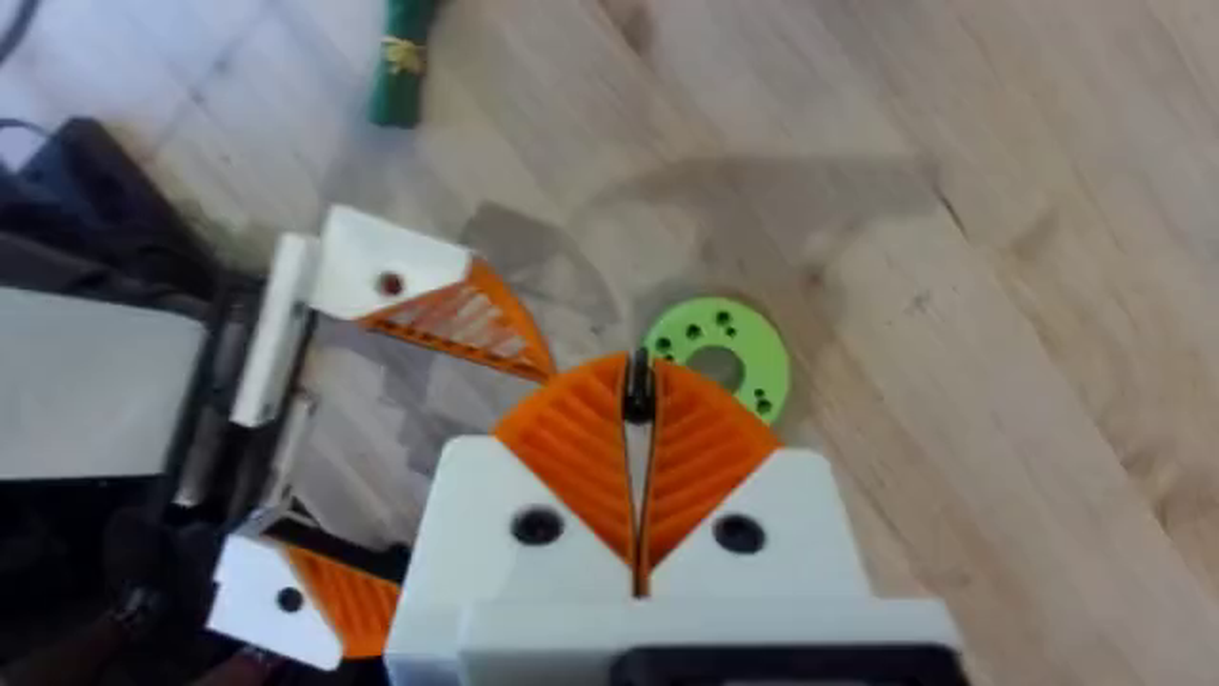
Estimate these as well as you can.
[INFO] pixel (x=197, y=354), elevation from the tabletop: 188 millimetres.
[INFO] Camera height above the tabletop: 414 millimetres.
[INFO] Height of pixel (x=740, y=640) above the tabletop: 350 millimetres.
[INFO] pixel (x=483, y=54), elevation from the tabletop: 0 millimetres.
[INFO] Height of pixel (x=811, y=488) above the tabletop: 319 millimetres.
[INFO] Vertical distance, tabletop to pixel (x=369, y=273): 175 millimetres.
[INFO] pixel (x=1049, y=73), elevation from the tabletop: 0 millimetres.
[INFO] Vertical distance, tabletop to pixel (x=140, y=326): 205 millimetres.
